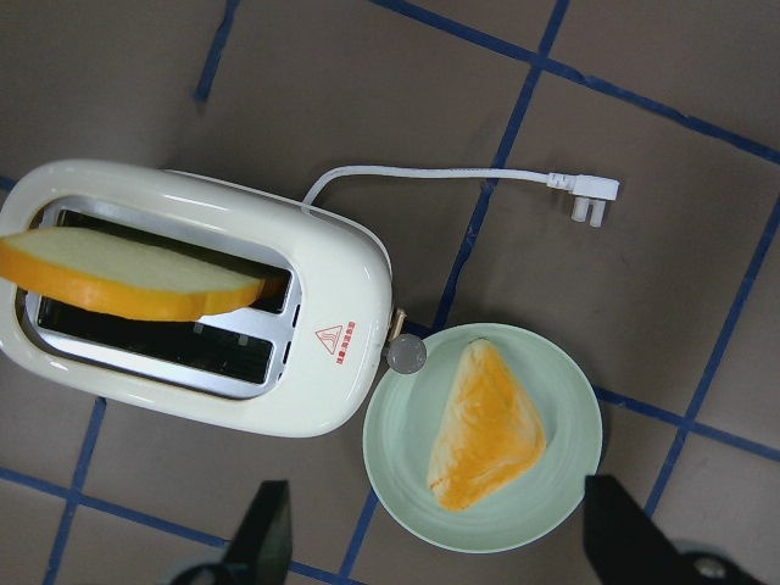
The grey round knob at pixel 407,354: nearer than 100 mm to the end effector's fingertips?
No.
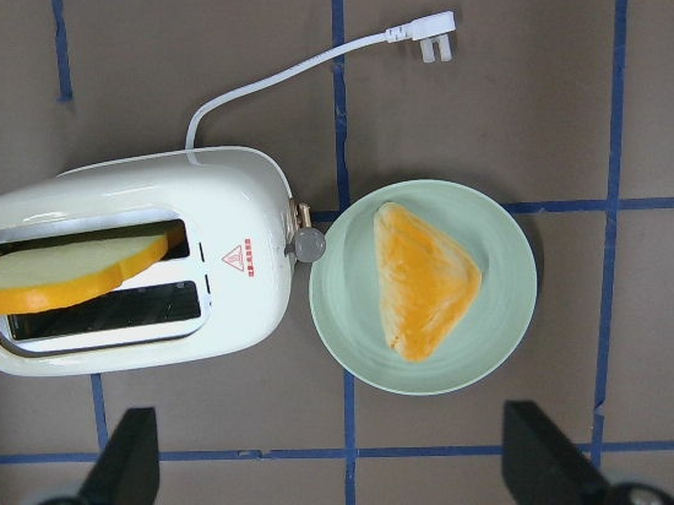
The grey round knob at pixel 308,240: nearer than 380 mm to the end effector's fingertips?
Yes.
